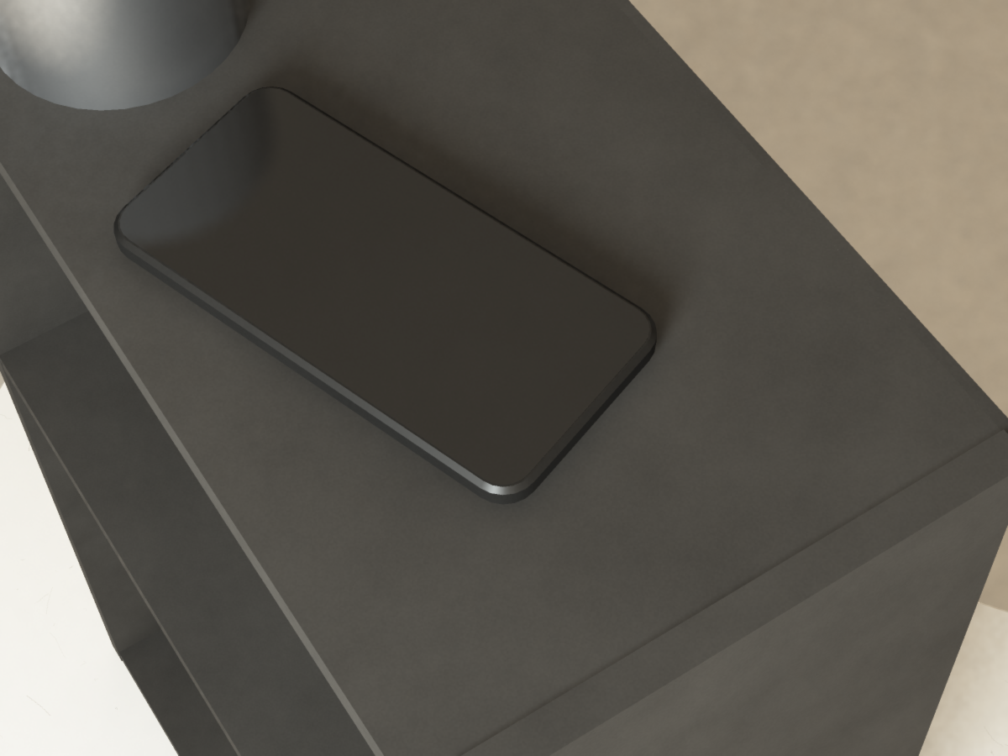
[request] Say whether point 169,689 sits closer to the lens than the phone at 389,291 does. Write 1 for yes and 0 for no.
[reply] 0
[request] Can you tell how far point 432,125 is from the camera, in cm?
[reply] 61.4 cm
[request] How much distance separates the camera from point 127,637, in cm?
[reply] 121.3 cm
